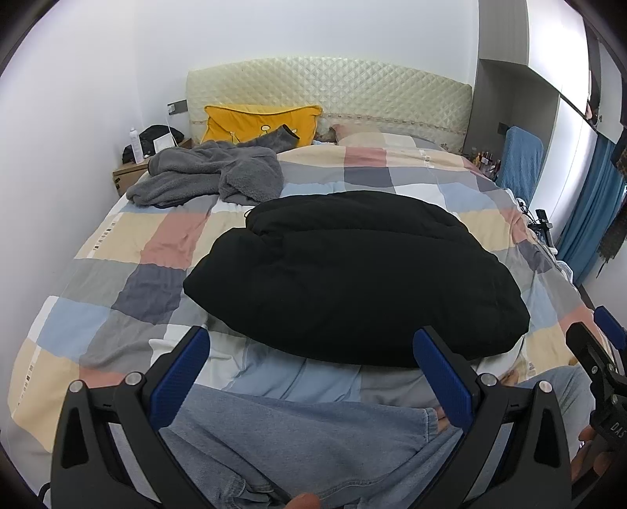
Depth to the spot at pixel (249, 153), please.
Around 0.797 m
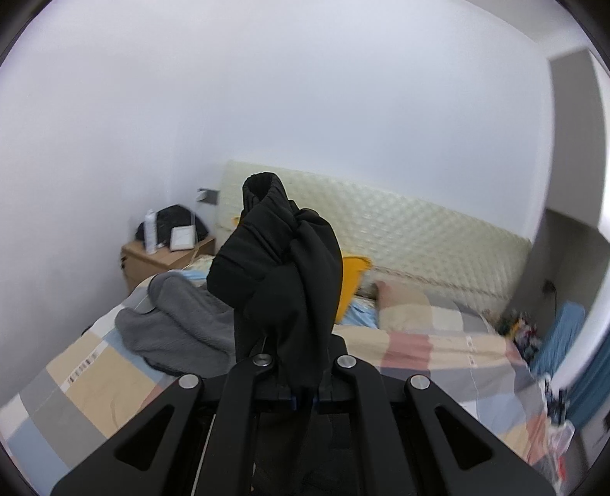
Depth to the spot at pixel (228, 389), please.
Around 0.062 m
